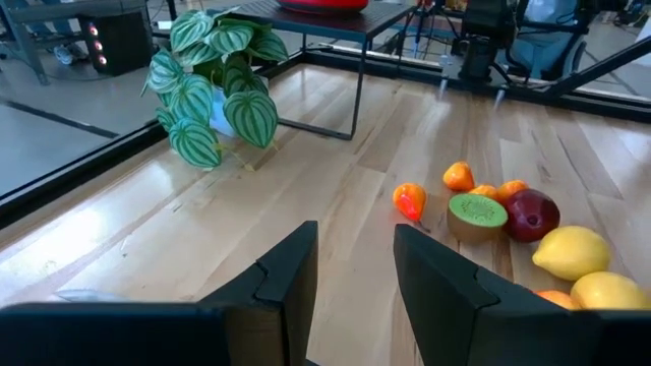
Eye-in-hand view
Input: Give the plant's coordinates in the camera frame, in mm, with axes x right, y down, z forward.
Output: [-117, -157, 355]
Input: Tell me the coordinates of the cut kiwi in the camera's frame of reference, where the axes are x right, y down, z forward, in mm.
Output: [130, 27, 283]
